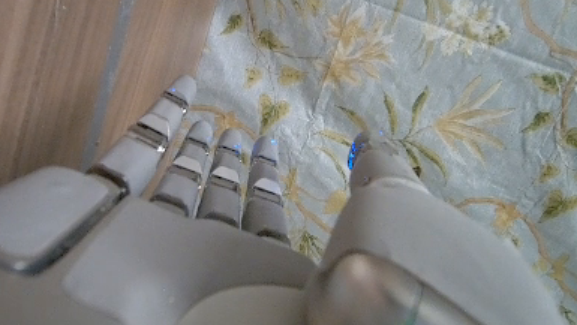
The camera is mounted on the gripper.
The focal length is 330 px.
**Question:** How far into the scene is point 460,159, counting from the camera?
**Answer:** Around 20.1 in.

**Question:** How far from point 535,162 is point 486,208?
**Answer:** Around 3.4 in.

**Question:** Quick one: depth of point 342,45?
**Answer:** Around 18.0 in.

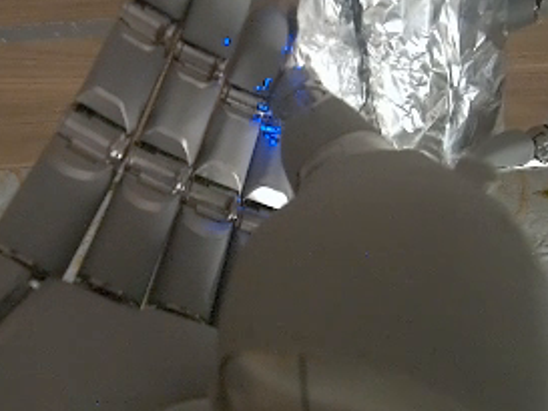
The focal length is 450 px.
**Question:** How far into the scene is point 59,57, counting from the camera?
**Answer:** Around 14.6 in.

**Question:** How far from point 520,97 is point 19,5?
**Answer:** Around 21.8 in.

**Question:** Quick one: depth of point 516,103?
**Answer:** Around 23.7 in.

